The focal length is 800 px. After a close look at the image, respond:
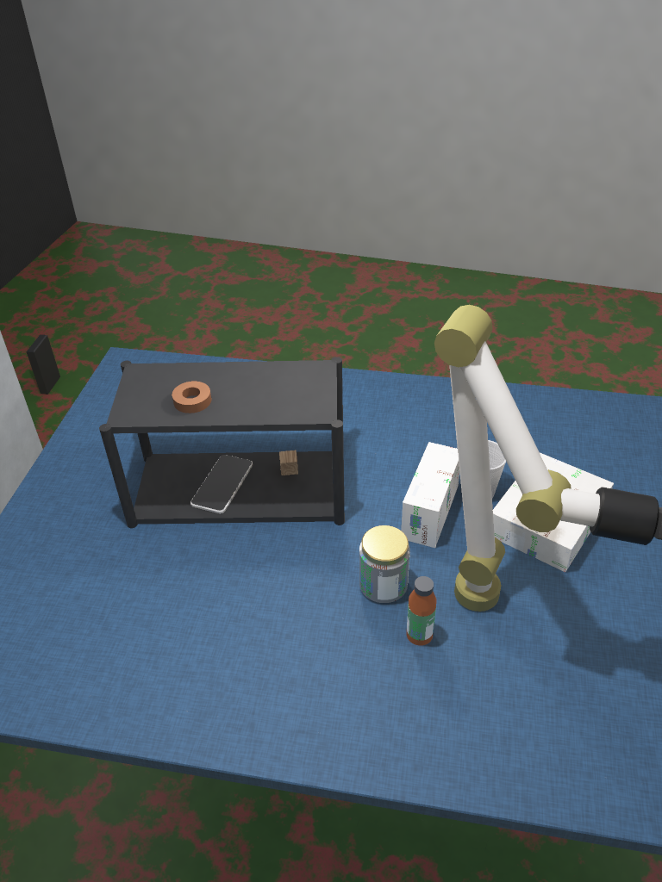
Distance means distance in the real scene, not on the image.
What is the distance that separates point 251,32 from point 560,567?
2.946 metres

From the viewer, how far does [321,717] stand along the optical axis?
1.234 m

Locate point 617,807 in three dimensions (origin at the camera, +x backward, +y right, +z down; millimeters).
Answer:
(-1123, 404, 517)

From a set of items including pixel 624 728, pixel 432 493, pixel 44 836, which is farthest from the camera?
pixel 44 836

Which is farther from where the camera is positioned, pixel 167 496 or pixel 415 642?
pixel 167 496

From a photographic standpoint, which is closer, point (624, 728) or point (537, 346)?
point (624, 728)

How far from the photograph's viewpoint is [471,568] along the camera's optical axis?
1315 millimetres

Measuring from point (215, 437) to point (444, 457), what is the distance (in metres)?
0.512

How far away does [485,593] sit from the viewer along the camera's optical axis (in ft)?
4.460

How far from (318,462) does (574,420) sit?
22.63 inches

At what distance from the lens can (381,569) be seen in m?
1.325

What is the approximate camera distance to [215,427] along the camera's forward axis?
1.377 meters

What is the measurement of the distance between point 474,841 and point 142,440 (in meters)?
1.240

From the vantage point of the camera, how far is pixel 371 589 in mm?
1370

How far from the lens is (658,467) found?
5.343 feet

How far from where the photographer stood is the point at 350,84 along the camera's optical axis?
348.2cm

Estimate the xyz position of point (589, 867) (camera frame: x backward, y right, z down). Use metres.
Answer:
(-1.861, 0.604, 0.999)
